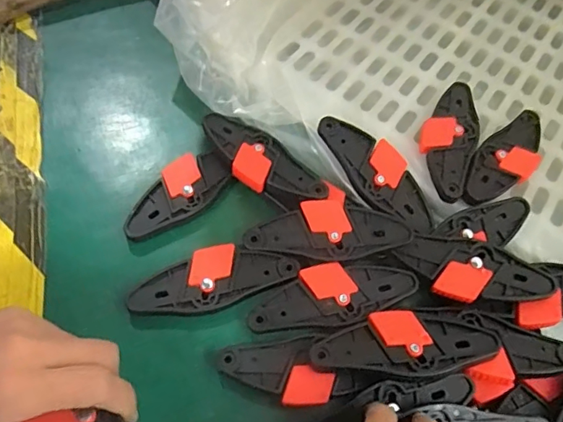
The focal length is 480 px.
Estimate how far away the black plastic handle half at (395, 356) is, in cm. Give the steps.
Opposite edges: (312, 346), (500, 346)
Physical span ≈ 13.0 cm
Apparent span = 500 - 312 = 188 px
Depth = focal length * physical span / apparent span = 480 * 13.0 / 188 = 33.2 cm
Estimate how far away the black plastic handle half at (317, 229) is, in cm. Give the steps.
Opposite edges: (242, 236), (412, 232)
Physical span ≈ 13.1 cm
Apparent span = sqrt((412 - 242)^2 + (236 - 232)^2) = 170 px
Depth = focal length * physical span / apparent span = 480 * 13.1 / 170 = 37.0 cm
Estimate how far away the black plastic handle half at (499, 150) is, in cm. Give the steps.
Opposite edges: (461, 198), (540, 138)
Physical span ≈ 8.7 cm
Apparent span = sqrt((540 - 461)^2 + (198 - 138)^2) = 99 px
Depth = focal length * physical span / apparent span = 480 * 8.7 / 99 = 42.2 cm
